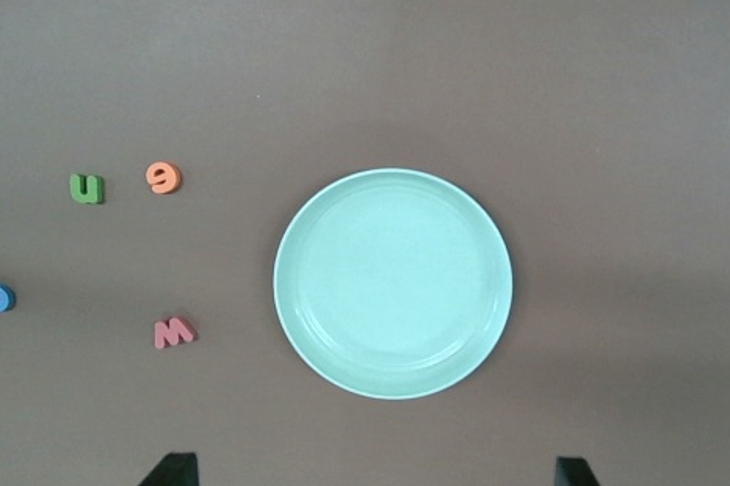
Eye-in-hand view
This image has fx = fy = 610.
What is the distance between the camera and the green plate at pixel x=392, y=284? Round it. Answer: 0.52 m.
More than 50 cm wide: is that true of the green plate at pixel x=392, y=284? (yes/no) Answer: No.
